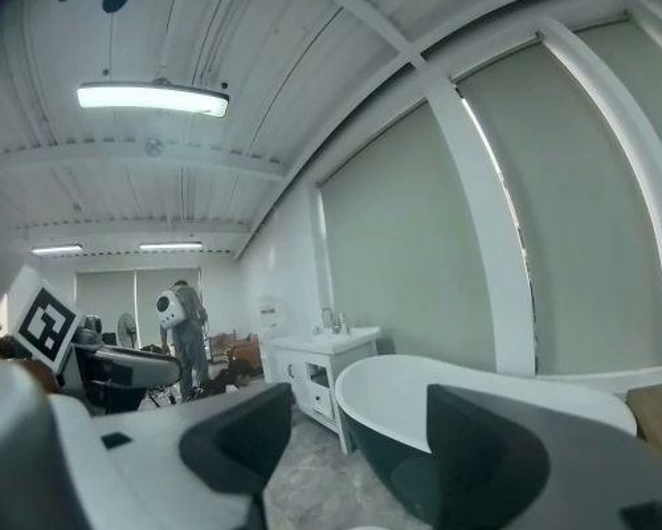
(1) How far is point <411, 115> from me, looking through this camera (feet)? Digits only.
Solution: 4.6
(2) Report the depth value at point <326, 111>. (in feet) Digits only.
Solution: 5.8
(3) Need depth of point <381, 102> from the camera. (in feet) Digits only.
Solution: 4.7
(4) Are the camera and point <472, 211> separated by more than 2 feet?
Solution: yes
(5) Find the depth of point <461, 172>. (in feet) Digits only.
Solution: 3.4
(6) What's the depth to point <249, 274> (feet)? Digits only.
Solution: 14.9
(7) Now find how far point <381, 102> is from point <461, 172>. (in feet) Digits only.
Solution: 3.2
